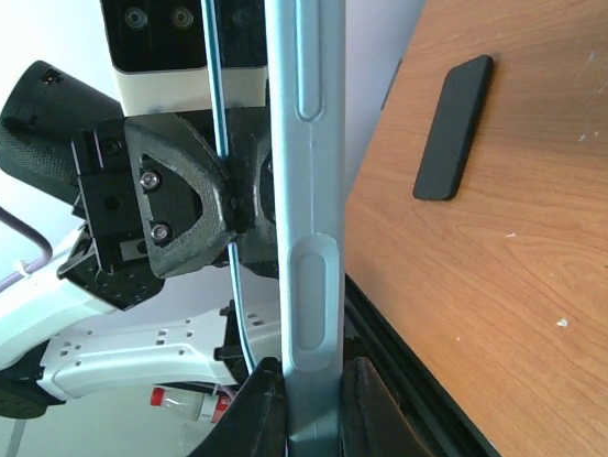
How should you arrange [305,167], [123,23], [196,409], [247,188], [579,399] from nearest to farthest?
1. [305,167]
2. [247,188]
3. [123,23]
4. [579,399]
5. [196,409]

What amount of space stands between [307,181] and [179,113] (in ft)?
0.431

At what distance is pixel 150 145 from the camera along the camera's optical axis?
0.158m

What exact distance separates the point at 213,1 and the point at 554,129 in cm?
28.8

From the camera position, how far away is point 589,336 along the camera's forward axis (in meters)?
0.246

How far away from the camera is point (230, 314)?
1.387 feet

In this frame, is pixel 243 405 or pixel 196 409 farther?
pixel 196 409

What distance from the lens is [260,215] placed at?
0.409ft

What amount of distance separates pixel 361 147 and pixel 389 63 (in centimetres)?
14.0

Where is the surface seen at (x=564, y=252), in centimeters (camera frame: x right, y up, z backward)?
(17.1, -1.6, -27.8)

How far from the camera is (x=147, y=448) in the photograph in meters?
0.848

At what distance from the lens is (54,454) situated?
816 millimetres

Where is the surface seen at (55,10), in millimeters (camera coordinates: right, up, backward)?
(-326, 286, -561)

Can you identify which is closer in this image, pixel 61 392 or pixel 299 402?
pixel 299 402

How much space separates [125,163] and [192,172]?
6.0 centimetres

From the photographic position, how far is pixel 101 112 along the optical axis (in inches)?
9.62

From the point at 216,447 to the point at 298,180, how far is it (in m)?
0.040

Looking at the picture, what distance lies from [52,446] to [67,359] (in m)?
0.538

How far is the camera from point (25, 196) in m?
0.620

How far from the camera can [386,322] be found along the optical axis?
458 millimetres

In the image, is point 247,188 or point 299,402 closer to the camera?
point 299,402

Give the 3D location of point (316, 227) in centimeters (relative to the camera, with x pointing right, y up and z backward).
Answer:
(0.2, 0.0, -7.0)

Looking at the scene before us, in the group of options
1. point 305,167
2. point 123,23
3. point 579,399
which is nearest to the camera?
point 305,167
